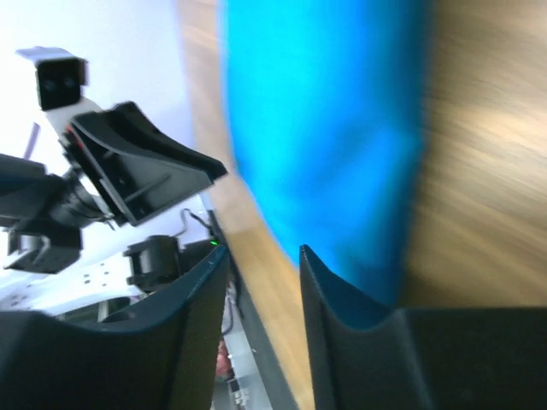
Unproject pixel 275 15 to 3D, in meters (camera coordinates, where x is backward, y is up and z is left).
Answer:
(-0.160, 0.092, 0.000)

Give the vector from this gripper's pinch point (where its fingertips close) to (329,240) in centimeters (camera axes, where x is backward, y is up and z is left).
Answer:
(-0.2, 0.5, -3.0)

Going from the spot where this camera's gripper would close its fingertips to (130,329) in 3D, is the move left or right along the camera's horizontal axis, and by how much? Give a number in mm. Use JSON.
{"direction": "left", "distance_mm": 19}

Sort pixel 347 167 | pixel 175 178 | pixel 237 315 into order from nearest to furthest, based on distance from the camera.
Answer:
pixel 347 167 < pixel 175 178 < pixel 237 315

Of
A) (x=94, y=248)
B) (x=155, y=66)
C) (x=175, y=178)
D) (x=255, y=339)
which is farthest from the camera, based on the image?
(x=94, y=248)

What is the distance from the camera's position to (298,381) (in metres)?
0.294

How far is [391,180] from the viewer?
0.347ft

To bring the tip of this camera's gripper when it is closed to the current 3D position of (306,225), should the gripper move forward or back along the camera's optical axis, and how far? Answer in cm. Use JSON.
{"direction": "forward", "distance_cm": 2.3}

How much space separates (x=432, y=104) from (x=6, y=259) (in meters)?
0.433

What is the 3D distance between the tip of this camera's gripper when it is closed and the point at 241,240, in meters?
0.278

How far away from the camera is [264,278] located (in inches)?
13.51

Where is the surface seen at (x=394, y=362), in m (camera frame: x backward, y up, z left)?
(-0.039, -0.018, -0.014)

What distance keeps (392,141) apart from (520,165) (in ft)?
0.115

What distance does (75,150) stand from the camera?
10.65 inches

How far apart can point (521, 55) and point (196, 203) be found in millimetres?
802

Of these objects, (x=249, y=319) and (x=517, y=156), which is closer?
(x=517, y=156)

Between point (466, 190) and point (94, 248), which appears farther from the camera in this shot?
point (94, 248)

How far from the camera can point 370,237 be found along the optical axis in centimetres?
12.1

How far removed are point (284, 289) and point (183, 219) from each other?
1.985 ft

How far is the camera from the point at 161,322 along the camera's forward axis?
6.7 centimetres

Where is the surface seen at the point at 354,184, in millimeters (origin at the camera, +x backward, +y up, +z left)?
(-123, 8, -29)

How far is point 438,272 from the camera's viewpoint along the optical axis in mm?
105

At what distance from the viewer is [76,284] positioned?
0.499 meters

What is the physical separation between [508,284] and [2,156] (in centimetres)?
36.6

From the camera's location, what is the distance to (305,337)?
9.88 inches

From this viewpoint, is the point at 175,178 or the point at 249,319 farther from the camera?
the point at 249,319

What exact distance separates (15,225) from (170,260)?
0.236 meters
